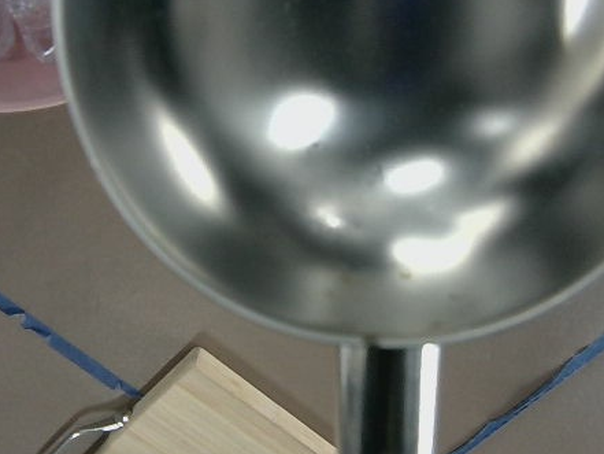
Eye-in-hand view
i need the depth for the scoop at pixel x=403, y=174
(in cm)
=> About 12.2 cm.
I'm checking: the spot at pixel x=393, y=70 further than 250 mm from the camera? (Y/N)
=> N.
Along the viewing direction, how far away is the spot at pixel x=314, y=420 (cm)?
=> About 41.3 cm.
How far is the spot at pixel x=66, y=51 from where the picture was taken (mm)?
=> About 118 mm.
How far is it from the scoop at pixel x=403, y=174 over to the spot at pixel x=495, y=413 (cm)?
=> About 33.5 cm.
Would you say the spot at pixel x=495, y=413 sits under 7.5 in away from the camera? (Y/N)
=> N.
